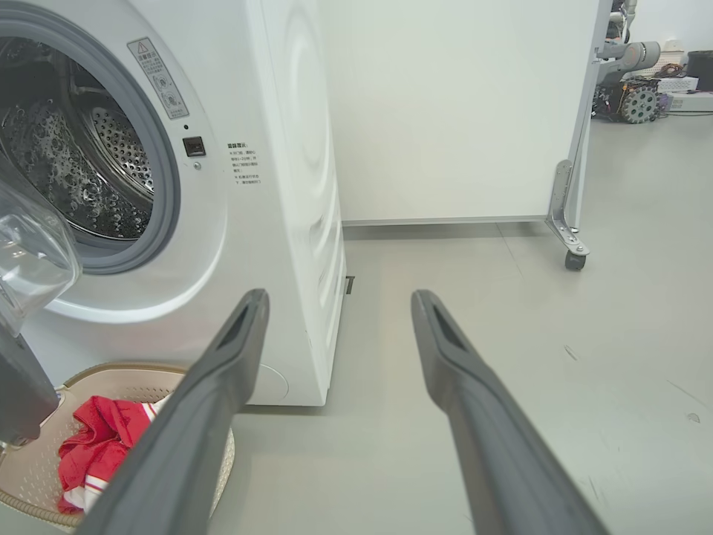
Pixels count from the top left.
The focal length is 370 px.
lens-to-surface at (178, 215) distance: 45.9 centimetres
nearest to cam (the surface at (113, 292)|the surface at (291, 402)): the surface at (113, 292)
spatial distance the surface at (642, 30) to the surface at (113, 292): 363.4 centimetres
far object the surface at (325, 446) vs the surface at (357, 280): the surface at (357, 280)
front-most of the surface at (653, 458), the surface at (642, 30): the surface at (653, 458)
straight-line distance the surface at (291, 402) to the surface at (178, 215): 35.5 centimetres
